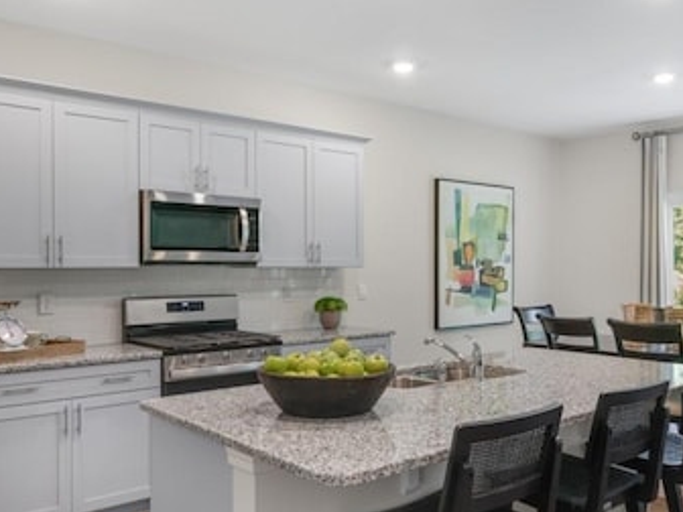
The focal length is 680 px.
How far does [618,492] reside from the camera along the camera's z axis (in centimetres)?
197

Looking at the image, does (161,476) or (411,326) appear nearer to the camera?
(161,476)

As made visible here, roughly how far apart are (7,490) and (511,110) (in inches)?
174

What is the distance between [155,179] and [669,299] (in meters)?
4.50

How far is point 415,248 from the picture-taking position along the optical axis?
5623 mm

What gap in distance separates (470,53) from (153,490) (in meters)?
3.10

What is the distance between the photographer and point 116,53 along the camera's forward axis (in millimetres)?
4201

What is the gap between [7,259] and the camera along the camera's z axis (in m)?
3.55

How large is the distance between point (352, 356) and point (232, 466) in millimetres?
466

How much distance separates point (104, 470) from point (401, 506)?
2.17 metres

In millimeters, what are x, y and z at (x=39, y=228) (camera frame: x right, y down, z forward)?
(-1511, -134, 3651)

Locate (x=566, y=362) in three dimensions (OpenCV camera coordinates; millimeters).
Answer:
(1040, 493, 3048)

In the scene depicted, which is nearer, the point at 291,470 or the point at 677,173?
the point at 291,470

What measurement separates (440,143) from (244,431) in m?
4.39

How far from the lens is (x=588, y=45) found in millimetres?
3932

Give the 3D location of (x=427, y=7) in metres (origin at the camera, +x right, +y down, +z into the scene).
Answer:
(0.44, -1.25, 3.45)

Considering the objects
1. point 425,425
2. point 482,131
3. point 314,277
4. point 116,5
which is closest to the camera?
point 425,425

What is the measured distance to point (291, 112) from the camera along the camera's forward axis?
4957mm

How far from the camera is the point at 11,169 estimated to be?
3567 millimetres

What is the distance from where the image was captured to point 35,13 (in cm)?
371

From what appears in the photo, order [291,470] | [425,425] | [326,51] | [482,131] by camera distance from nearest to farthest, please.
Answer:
[291,470] → [425,425] → [326,51] → [482,131]

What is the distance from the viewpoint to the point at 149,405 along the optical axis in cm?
221

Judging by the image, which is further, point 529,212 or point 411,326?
point 529,212
